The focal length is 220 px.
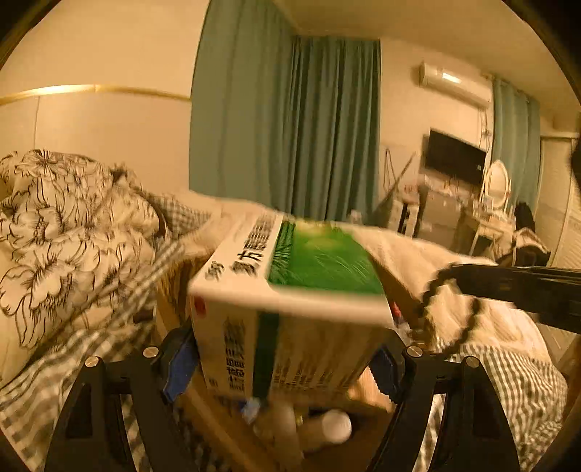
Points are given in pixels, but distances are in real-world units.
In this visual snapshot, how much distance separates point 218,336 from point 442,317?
49.4 centimetres

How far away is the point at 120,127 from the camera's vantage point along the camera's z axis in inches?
21.33

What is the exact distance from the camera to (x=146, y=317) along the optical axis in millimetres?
273

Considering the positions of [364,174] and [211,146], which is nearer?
[211,146]

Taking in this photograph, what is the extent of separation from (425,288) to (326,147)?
210.2 centimetres

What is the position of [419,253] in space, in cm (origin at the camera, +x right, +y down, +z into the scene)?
(38.6, 1.4, 54.4)

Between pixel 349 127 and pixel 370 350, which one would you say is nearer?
pixel 370 350

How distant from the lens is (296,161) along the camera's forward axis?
7.655 ft

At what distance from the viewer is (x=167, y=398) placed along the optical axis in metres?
0.054

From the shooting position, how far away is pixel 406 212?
1726mm

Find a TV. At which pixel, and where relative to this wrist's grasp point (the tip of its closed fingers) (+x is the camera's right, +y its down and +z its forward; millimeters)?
(454, 156), offset (1747, -965, 1491)

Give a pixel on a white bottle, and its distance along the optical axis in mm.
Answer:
(336, 425), 145 mm

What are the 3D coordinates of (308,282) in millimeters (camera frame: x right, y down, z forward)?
(10, 13, 85)

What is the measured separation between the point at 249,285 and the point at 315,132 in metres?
2.451

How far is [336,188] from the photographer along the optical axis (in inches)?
91.16

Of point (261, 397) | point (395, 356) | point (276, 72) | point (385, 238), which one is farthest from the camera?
point (276, 72)

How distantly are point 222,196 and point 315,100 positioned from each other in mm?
1625

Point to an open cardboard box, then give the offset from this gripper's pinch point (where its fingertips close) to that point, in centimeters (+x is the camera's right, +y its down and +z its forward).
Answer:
[392,291], offset (15.0, 2.3, 14.3)

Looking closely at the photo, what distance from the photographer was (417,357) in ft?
0.217

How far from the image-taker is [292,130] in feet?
7.134

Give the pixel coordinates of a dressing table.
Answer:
(490,211)
